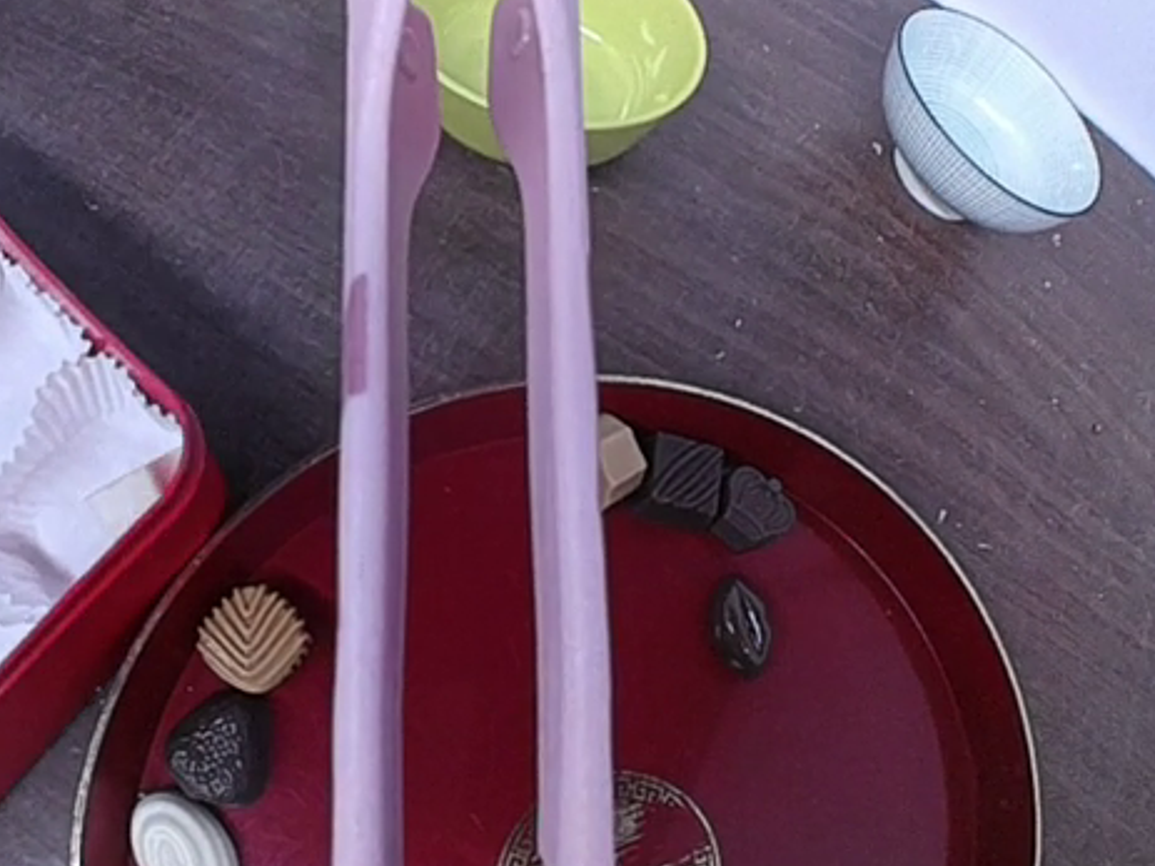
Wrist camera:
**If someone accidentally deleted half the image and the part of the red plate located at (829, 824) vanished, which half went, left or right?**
Right.

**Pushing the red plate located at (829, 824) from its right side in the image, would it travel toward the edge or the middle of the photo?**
The middle.

